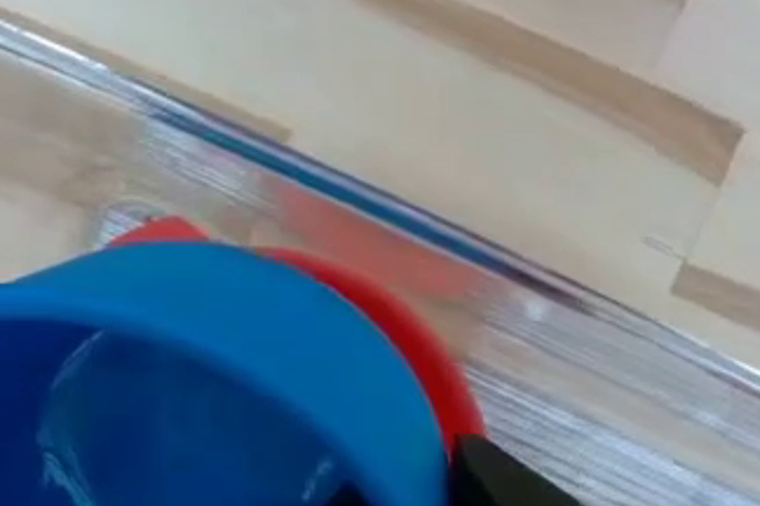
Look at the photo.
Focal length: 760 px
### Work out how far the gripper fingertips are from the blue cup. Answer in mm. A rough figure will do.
64 millimetres

